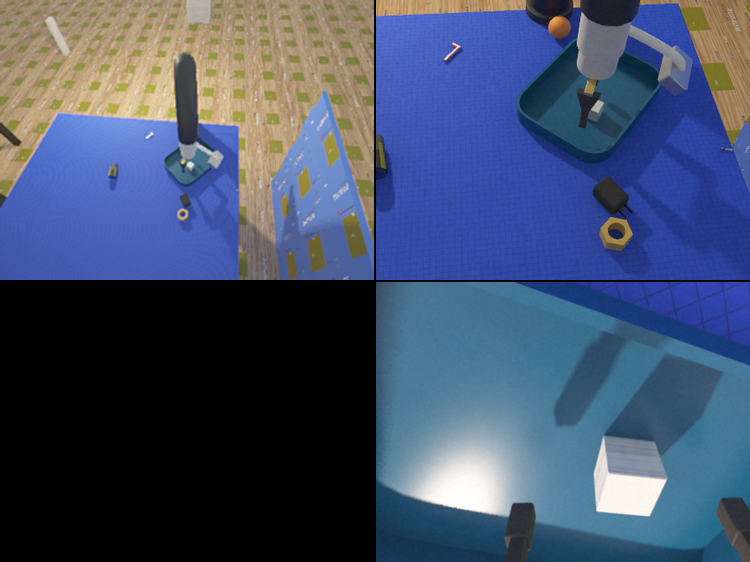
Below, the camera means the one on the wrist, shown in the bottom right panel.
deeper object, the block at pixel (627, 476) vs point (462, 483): Point (462, 483)
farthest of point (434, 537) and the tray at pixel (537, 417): Point (434, 537)
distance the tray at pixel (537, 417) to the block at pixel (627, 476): 4.6 cm
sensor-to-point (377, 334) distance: 11.1 cm
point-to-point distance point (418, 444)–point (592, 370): 8.8 cm
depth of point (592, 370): 11.6 cm
